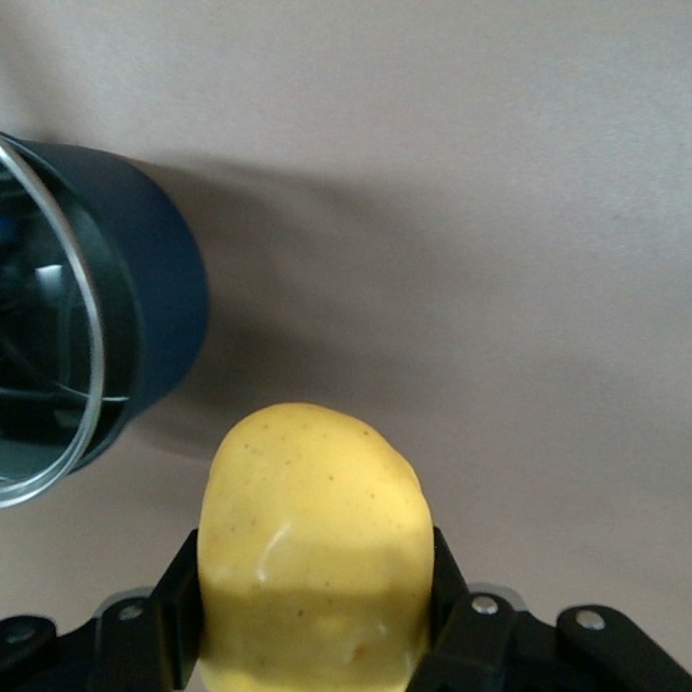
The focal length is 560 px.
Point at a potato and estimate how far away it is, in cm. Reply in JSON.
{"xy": [316, 534], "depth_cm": 12.8}
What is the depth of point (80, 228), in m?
0.227
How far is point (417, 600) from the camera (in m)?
0.129
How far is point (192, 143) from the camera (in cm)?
29.5
